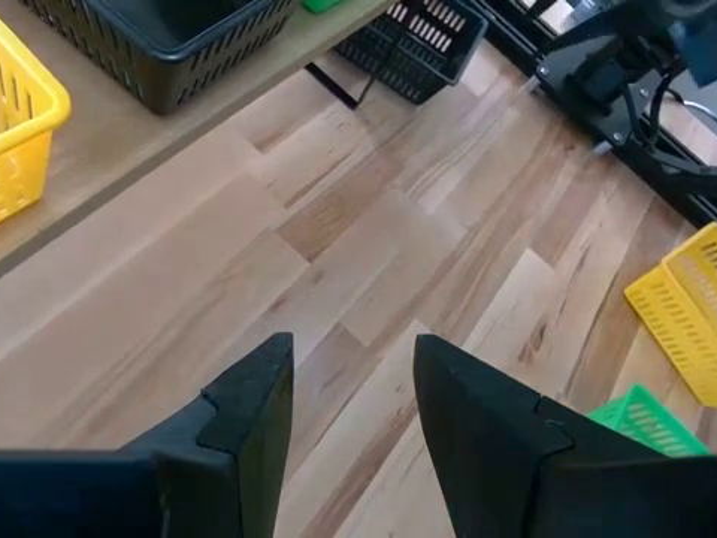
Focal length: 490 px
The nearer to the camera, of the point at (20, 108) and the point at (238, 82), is the point at (20, 108).
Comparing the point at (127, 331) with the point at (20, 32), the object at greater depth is the point at (127, 331).
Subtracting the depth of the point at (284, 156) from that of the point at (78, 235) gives -0.092 meters.
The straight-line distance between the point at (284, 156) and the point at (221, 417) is 0.363 meters.
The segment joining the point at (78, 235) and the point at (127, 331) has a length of 0.076 meters.
